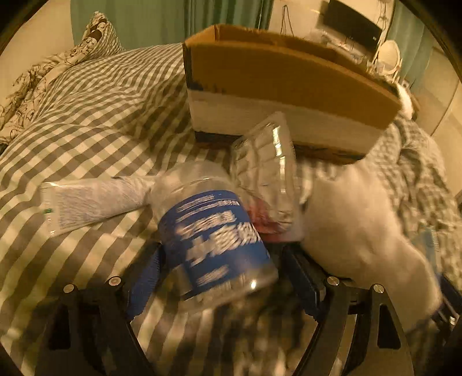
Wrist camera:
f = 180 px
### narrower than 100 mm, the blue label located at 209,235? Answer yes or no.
Yes.

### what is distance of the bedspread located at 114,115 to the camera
163 mm.

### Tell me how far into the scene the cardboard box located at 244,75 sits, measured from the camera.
104 mm.

